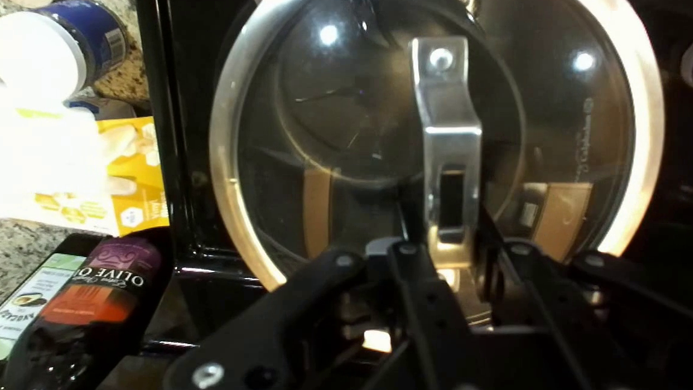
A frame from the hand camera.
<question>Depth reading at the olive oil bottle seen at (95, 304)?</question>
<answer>Around 39.6 centimetres.</answer>
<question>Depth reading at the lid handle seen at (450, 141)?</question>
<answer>Around 12.6 centimetres.</answer>
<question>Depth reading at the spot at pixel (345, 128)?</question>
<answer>Around 17.1 centimetres.</answer>
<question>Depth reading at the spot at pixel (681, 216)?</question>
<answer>Around 40.6 centimetres.</answer>
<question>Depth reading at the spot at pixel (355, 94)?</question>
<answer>Around 16.6 centimetres.</answer>
